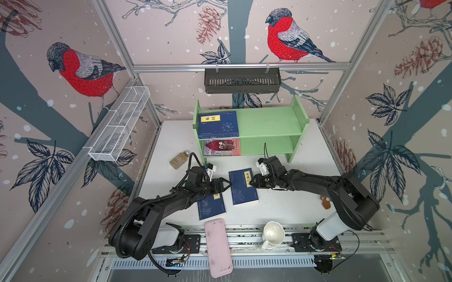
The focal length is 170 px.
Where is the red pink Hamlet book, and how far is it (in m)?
(216, 147), 0.925 m
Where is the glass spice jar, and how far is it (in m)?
(176, 162), 0.959 m
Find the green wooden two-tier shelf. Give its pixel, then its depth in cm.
(260, 133), 79.0 cm
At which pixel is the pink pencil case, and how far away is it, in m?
(217, 240), 0.731 m
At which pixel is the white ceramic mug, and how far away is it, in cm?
(274, 233), 75.8 cm
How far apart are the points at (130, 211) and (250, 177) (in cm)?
60.5
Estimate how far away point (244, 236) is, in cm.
77.5
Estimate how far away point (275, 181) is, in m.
0.712
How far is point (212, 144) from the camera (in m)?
0.933
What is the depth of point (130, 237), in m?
0.418
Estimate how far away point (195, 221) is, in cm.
80.6
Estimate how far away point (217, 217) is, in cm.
81.7
